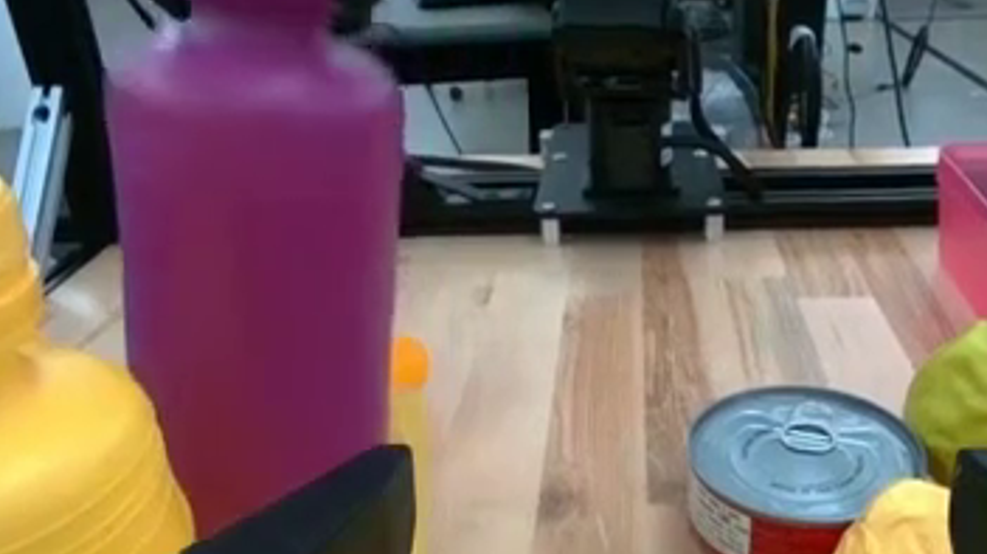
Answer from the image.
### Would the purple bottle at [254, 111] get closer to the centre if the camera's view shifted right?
No

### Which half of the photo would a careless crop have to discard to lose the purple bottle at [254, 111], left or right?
Left

